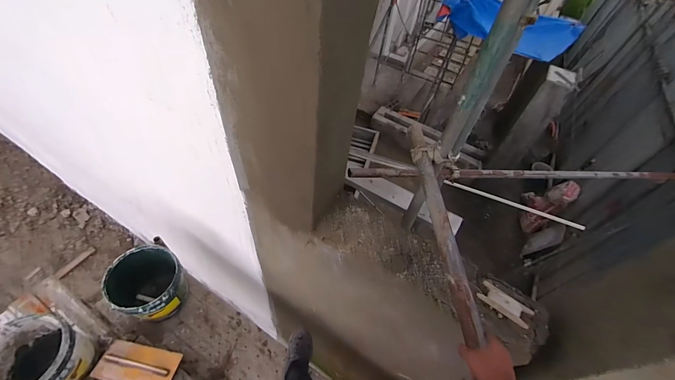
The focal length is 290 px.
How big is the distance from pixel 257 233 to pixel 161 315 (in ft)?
2.11

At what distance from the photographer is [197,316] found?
1.53 meters

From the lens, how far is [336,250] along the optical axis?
98.8cm

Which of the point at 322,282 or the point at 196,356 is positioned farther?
the point at 196,356

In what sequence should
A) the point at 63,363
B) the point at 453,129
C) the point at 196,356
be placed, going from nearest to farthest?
the point at 453,129 → the point at 63,363 → the point at 196,356

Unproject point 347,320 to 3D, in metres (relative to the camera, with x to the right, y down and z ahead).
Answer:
(0.046, 0.633, 1.421)

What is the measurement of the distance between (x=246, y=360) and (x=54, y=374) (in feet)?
2.33

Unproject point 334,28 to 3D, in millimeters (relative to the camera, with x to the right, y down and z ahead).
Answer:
(-6, -293, 533)

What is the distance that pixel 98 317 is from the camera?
1467 millimetres

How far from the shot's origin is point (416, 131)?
0.99 metres

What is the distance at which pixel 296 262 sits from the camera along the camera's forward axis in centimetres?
129.8

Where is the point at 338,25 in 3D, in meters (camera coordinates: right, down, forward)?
(0.001, -0.302, 0.540)

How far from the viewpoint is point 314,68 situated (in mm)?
559

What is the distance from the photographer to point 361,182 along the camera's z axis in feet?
6.12

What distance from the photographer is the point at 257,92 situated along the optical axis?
692mm

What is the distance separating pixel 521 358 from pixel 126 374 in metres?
1.49

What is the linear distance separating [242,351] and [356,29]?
149.0 centimetres

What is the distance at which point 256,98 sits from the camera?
707mm

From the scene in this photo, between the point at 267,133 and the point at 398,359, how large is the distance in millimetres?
1191

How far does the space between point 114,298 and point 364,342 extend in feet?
3.91

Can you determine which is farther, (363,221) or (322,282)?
(322,282)

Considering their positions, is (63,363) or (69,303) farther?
(69,303)

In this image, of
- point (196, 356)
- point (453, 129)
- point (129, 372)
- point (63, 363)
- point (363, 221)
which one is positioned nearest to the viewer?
point (453, 129)
